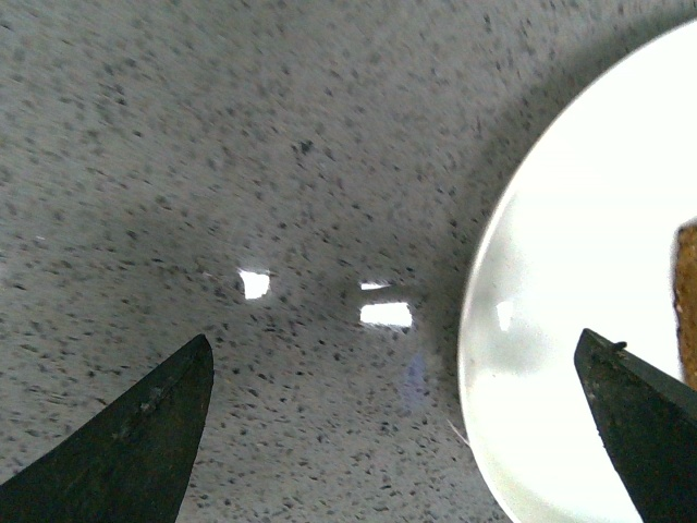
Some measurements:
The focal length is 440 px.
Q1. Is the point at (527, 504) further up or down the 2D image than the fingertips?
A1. Down

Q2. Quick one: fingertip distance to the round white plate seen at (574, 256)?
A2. About 7.5 centimetres

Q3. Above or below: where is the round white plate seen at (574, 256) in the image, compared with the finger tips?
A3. Above

